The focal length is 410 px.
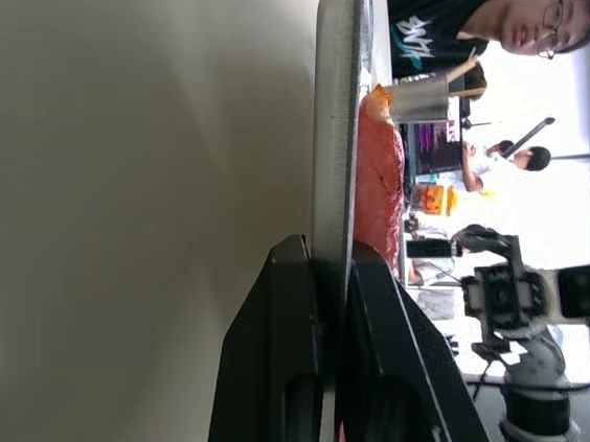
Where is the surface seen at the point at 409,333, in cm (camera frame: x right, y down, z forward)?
(1.7, 1.7, 6.1)

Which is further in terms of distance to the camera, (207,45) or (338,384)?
(207,45)

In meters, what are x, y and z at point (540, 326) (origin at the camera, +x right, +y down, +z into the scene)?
(0.206, 0.089, 0.348)

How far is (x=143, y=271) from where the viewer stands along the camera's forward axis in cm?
9.8

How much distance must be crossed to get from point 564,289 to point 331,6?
343 mm

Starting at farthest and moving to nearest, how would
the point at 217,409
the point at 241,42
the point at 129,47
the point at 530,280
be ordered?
the point at 530,280 > the point at 241,42 > the point at 129,47 > the point at 217,409

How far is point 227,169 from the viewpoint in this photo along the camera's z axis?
0.428 ft

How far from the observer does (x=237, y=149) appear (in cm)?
13.6

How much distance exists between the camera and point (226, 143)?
130 millimetres

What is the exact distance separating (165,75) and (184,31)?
0.63 inches

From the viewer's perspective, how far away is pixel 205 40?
121 millimetres

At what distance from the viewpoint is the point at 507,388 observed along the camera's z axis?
1.320 feet

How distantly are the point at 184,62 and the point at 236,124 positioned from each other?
28 mm

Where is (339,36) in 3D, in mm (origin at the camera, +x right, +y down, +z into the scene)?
(8, -32, 70)

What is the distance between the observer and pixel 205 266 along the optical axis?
0.388ft

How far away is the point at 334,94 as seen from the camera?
0.069 metres

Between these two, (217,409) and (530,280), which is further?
(530,280)

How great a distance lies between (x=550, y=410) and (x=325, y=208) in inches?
17.01

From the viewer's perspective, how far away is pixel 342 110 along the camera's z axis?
0.224ft

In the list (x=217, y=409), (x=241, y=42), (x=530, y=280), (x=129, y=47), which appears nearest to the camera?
(x=217, y=409)

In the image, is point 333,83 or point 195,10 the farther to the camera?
point 195,10
